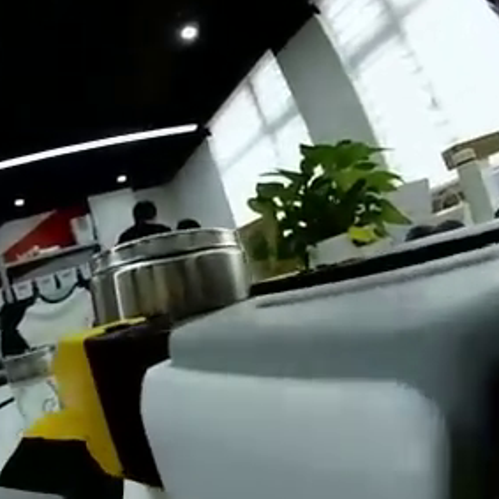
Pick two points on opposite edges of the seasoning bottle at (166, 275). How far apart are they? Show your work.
Physical size ≈ 3.9 cm
Opposite edges: (93, 285), (245, 266)
Size in pixels = √((245 - 93)² + (285 - 266)²) = 153 px
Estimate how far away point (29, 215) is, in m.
4.910
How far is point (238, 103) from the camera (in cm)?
381.3
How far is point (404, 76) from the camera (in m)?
2.047
